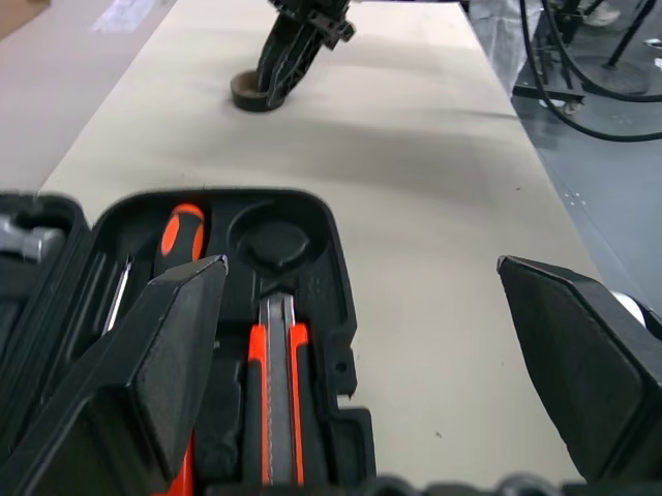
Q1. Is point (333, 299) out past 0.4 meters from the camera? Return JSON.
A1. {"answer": false}

